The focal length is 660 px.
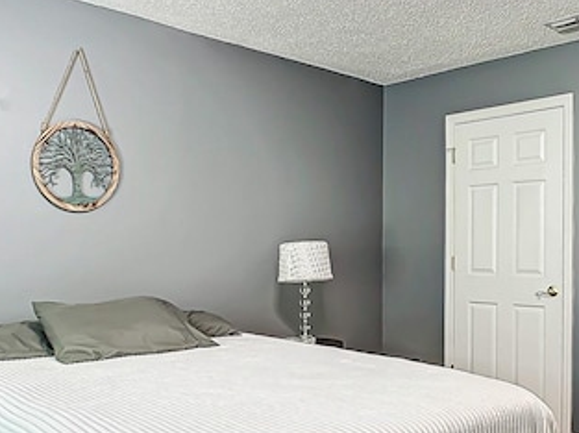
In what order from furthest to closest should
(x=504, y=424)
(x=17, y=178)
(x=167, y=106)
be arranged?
1. (x=167, y=106)
2. (x=17, y=178)
3. (x=504, y=424)

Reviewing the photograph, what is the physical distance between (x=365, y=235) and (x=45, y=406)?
10.9 feet

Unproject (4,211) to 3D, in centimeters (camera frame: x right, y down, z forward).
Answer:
(-136, -2, 313)

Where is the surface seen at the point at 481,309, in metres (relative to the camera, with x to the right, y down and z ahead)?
(1.28, 0.63, 4.41)

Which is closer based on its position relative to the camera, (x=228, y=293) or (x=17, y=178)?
(x=17, y=178)

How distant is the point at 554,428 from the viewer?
6.95 feet

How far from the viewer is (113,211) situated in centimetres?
351

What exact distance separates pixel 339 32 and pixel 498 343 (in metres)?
2.20

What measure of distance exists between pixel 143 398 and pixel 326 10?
7.66ft

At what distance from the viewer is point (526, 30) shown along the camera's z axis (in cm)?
386

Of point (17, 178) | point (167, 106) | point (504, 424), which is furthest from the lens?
point (167, 106)

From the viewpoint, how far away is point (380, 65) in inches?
181

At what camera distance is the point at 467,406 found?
196cm

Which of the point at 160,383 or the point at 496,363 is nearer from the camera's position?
the point at 160,383

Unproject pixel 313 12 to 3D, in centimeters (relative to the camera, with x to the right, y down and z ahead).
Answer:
(12, -106, 357)

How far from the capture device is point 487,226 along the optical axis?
4.41 metres

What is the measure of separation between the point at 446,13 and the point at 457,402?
2308 mm

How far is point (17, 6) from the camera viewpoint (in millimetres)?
3222

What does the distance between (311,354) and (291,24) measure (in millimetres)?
1878

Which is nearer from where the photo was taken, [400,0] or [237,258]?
[400,0]

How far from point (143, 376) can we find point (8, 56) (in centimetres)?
176

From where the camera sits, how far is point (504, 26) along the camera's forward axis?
12.5 feet

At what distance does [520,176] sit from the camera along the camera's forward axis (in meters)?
4.27
